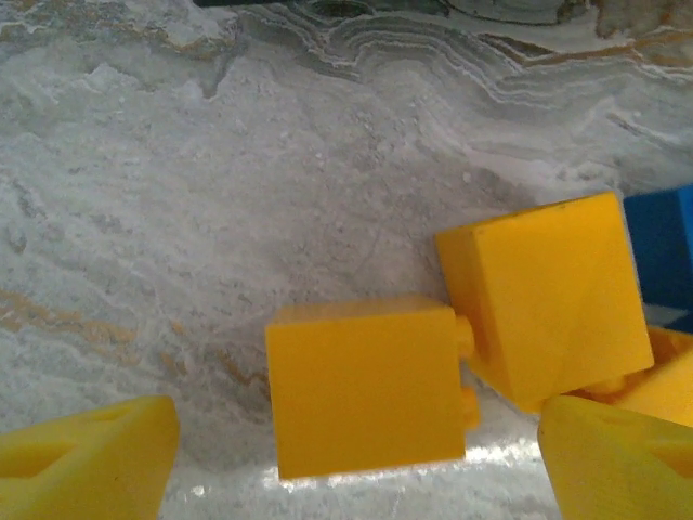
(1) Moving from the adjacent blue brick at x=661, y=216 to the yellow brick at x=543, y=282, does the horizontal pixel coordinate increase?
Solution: no
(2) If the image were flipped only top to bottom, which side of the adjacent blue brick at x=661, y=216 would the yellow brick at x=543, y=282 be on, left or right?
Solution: left
